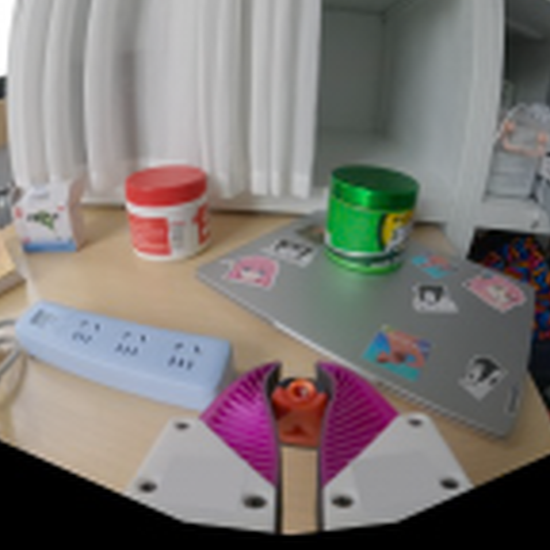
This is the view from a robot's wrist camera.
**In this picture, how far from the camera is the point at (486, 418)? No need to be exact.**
About 176 millimeters

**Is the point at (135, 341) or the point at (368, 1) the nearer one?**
The point at (135, 341)

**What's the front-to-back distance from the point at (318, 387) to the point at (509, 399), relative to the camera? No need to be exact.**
About 50 millimeters

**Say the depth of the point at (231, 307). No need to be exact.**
About 307 millimeters

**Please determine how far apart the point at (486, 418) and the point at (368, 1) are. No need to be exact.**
About 943 millimeters

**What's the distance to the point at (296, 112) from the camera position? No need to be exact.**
About 357 millimeters

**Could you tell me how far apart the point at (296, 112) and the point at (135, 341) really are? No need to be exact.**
About 300 millimeters

